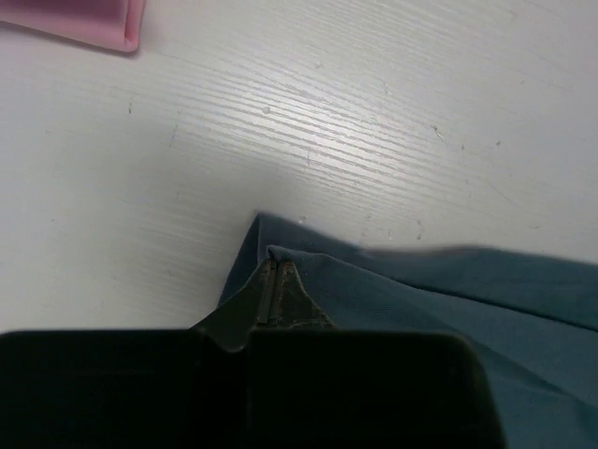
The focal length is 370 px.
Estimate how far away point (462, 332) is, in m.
0.218
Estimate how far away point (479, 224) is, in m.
0.208
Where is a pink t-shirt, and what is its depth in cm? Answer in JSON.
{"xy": [75, 19], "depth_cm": 16.2}
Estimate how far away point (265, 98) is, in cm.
18.9
